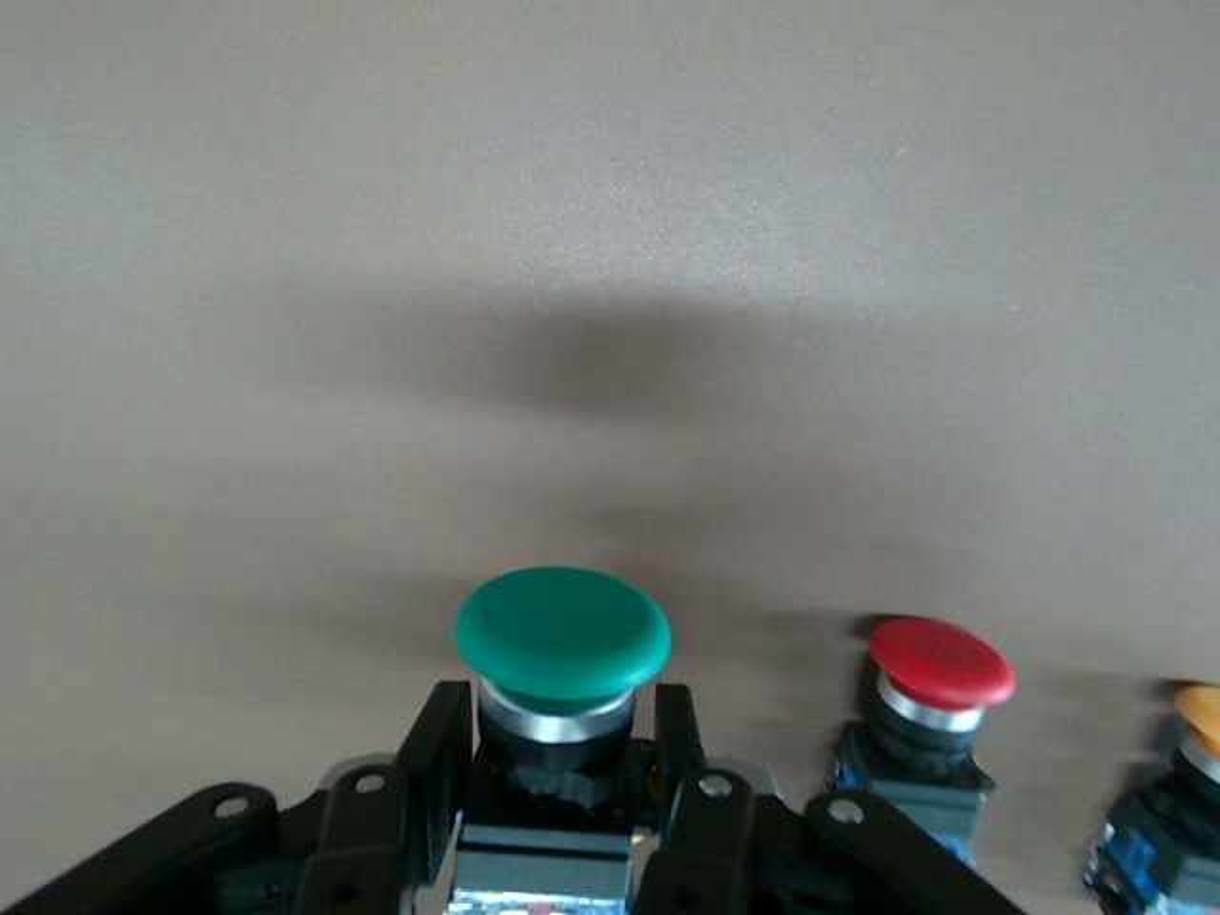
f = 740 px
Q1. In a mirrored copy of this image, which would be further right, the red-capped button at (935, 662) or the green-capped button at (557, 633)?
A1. the green-capped button

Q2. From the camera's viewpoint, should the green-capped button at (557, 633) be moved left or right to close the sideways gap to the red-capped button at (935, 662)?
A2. right

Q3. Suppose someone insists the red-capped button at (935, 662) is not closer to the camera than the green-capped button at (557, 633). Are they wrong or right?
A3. right

